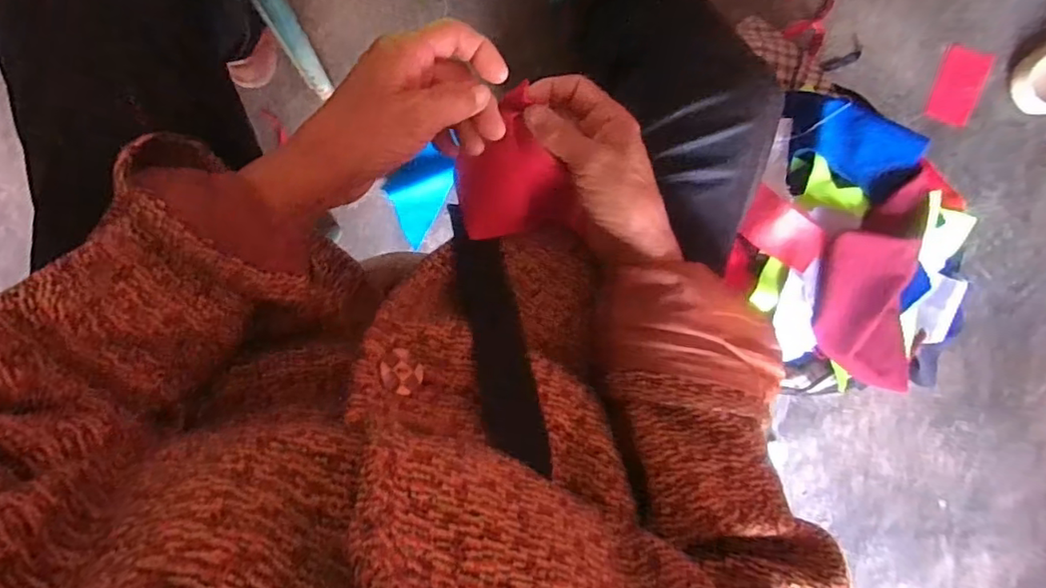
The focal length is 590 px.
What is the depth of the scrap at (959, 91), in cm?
79.1
